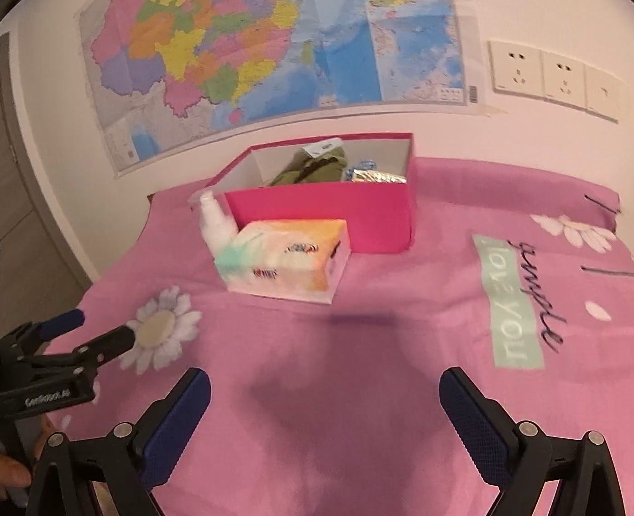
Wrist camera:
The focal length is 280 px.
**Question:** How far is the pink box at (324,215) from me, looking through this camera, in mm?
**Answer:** approximately 313 mm

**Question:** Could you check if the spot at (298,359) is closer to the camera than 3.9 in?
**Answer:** no

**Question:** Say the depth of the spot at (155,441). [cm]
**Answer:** approximately 5.7 cm

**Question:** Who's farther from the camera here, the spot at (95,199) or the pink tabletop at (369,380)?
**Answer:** the spot at (95,199)

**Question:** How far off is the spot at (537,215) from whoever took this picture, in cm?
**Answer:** approximately 32.7 cm

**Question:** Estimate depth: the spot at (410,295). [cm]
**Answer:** approximately 26.0 cm

